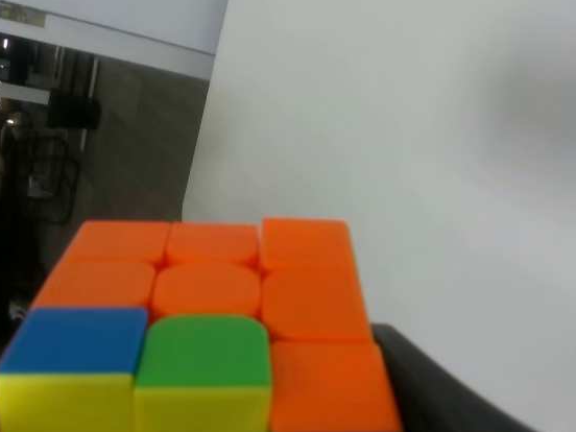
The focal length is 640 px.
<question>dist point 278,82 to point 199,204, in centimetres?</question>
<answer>approximately 22.5 centimetres</answer>
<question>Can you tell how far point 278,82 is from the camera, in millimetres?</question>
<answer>approximately 593 millimetres</answer>
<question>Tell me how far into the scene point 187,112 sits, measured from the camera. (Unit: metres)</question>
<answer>approximately 2.192 metres</answer>
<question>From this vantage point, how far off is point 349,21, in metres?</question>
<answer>approximately 0.485 metres</answer>
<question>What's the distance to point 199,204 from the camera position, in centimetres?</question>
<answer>approximately 76.6 centimetres</answer>
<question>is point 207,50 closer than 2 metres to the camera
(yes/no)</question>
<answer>yes</answer>
